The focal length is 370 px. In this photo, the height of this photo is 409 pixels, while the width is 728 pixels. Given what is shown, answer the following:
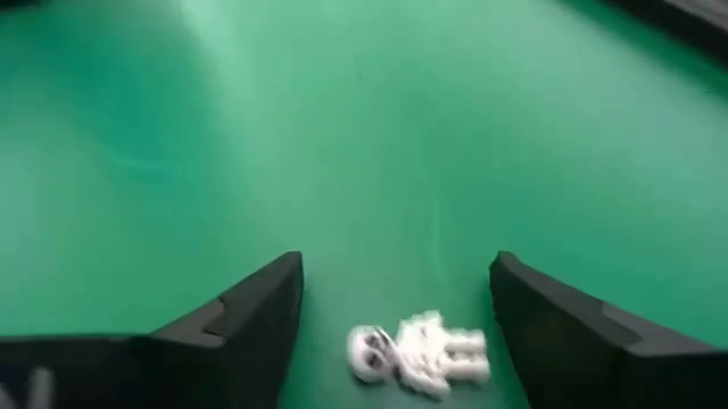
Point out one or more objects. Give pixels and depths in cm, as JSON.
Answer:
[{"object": "white figurine", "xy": [419, 353], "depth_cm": 10.1}]

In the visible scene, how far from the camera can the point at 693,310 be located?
10.7cm

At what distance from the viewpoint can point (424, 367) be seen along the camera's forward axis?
99 millimetres

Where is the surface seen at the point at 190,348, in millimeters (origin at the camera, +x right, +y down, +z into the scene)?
(-25, 20, 52)

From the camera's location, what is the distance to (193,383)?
4.9 cm

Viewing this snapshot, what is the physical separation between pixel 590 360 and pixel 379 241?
0.068 m

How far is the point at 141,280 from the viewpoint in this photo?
116mm

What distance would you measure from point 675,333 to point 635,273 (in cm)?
5.9

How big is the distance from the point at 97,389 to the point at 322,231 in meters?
0.087

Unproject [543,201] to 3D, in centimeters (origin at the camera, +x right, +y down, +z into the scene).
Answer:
(6.0, -0.2, 12.6)

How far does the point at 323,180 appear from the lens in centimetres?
13.2

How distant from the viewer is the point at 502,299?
0.098 metres

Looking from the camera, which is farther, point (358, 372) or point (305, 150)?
point (305, 150)

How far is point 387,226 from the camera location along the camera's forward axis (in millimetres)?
123

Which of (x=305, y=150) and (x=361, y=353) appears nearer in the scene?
(x=361, y=353)

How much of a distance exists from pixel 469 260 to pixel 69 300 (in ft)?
0.413

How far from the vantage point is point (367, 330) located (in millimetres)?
106
